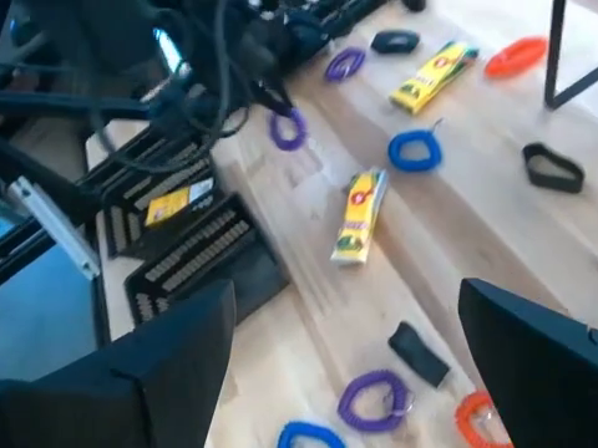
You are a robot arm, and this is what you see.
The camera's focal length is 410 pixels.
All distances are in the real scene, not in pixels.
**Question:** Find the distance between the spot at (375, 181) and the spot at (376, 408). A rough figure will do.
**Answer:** They're about 20 cm apart.

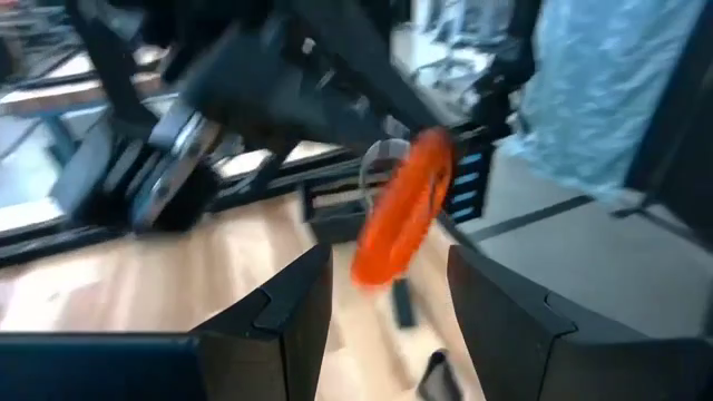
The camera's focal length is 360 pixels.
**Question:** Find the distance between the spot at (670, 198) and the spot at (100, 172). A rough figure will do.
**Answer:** They're about 230 cm apart.

